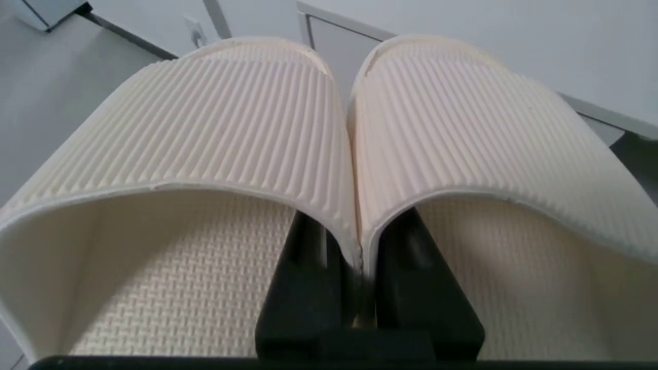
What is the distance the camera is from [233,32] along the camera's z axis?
2.377 ft

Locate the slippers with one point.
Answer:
(257, 122)
